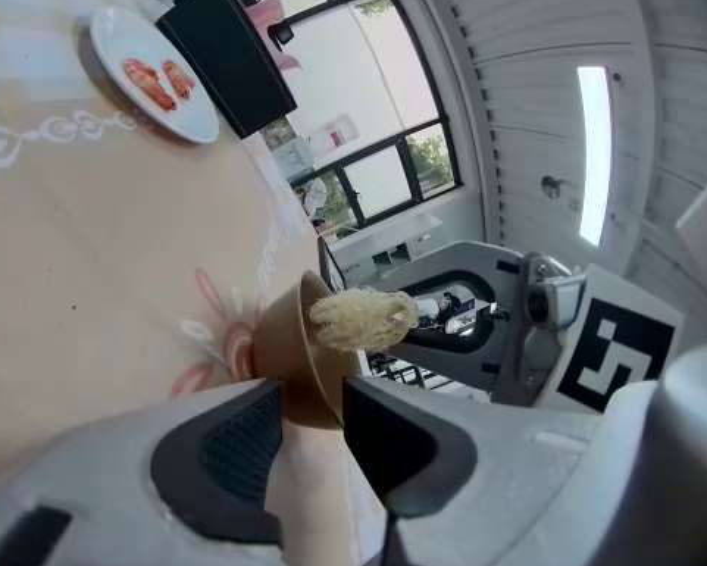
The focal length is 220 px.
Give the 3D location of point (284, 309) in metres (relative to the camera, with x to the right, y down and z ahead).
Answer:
(-0.041, 0.016, 0.129)

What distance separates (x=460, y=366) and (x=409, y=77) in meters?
3.242

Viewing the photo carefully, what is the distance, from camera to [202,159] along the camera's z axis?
0.147 m

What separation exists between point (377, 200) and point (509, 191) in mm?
1788

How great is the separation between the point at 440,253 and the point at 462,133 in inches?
124.41

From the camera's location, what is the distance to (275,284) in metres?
0.212

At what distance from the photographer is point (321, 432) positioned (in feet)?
0.600

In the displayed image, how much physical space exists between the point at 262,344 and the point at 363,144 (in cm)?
295.1

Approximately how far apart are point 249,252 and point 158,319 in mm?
116

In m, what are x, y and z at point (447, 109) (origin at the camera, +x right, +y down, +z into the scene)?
(1.276, -2.143, 2.313)

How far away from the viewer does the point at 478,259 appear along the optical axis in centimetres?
15.0

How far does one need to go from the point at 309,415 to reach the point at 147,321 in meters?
0.097

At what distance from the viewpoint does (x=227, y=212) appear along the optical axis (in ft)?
0.540

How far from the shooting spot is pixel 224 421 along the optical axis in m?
0.061

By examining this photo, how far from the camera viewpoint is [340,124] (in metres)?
1.828

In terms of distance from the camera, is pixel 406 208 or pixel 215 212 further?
pixel 406 208

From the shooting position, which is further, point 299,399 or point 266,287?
point 266,287

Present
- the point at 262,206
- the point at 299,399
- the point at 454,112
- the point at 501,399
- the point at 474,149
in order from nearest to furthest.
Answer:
the point at 299,399 → the point at 501,399 → the point at 262,206 → the point at 454,112 → the point at 474,149

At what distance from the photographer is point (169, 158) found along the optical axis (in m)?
0.106

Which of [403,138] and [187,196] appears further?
[403,138]

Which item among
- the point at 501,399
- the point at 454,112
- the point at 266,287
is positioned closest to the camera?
the point at 501,399

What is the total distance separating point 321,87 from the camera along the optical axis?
1.981 meters

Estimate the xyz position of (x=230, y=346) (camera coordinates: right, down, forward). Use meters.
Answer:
(-0.071, 0.038, 0.115)
